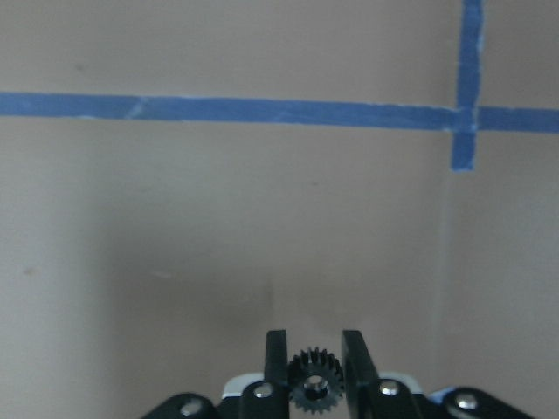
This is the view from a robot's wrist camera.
Find the depth of the point at (297, 198).
a) 9.4 cm
b) 18.8 cm
c) 4.7 cm
b) 18.8 cm
In the actual world, the point at (297, 198) is how far from the point at (461, 97)?
a) 8.6 cm
b) 14.6 cm
c) 24.9 cm
d) 5.0 cm
a) 8.6 cm
Estimate how far from the lens the point at (324, 386) is.
a) 8.2 cm
b) 15.0 cm
c) 27.6 cm
b) 15.0 cm
How far does the point at (324, 386) sit from the point at (314, 357)?
1.1 cm
Let me know the depth of the point at (314, 357).
a) 15.1 cm
b) 110.2 cm
c) 56.9 cm
d) 29.3 cm
a) 15.1 cm
